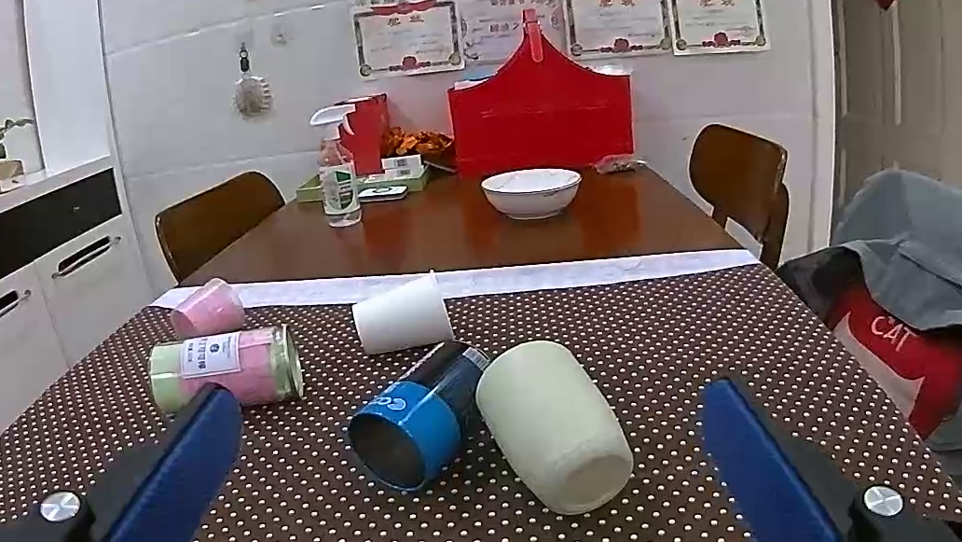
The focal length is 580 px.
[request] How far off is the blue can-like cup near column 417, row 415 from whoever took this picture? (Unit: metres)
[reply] 0.354 meters or so.
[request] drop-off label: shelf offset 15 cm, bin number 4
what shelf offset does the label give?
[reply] 15 cm
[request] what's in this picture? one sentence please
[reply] a gripper's view of a dining table with several cups and containers lying on their sides on a brown polka-dot cloth.
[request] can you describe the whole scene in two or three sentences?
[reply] a wooden table is partly covered by a dark polka-dot cloth, with cups and cylindrical containers tipped over on it. further back there's a bowl, a spray bottle and a big red holder, with wooden chairs on either side. certificates hang on the pale wall behind, and two blue gripper fingers show at the bottom.
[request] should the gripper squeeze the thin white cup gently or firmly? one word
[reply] gently
